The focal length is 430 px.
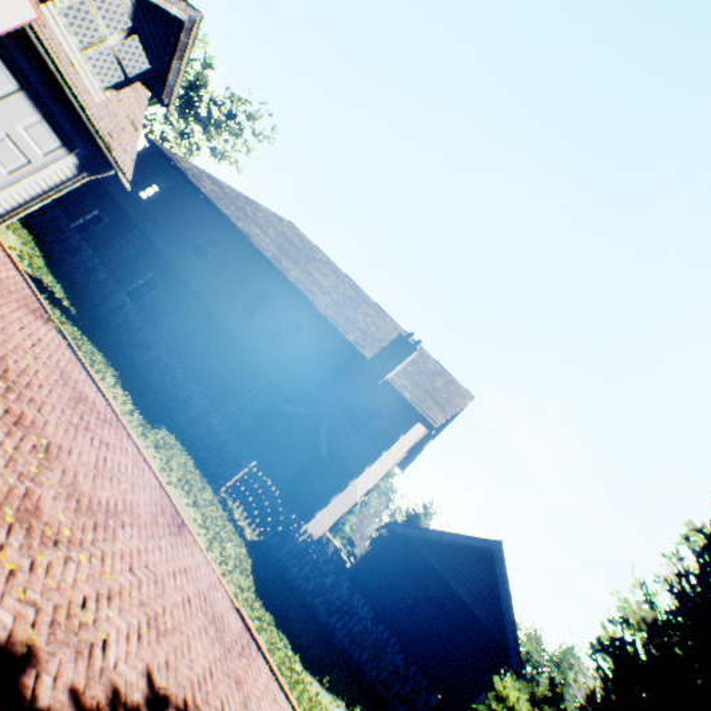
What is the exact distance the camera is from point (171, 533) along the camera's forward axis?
755 cm

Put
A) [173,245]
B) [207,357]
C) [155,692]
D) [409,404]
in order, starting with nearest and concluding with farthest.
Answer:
[155,692], [409,404], [207,357], [173,245]

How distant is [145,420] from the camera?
10900mm

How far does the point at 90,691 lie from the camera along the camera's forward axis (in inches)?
142

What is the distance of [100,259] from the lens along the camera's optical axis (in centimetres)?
1996

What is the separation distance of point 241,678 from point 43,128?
12.3 m

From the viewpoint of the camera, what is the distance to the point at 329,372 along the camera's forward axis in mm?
18208

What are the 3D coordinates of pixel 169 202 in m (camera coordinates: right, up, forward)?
(-9.34, 7.67, 21.34)

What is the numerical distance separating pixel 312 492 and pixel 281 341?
21.6 feet

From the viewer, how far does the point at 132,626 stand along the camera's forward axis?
4.72m

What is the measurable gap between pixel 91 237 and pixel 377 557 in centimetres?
1932

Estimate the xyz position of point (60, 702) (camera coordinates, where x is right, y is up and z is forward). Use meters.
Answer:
(-2.24, -2.63, 3.27)

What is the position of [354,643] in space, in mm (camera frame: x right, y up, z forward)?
(-32, -7715, 11510)

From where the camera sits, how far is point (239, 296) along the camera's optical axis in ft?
63.0

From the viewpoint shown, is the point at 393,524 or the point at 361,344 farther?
the point at 361,344

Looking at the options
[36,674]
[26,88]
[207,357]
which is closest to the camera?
[36,674]

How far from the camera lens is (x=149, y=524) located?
693cm

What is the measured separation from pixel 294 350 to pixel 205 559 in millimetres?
10759

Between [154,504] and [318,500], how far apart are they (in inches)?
345

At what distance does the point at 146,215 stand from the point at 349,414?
14205 mm

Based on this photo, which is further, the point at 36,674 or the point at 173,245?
the point at 173,245

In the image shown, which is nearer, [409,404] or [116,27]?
[116,27]

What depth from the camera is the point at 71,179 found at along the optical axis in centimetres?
1135
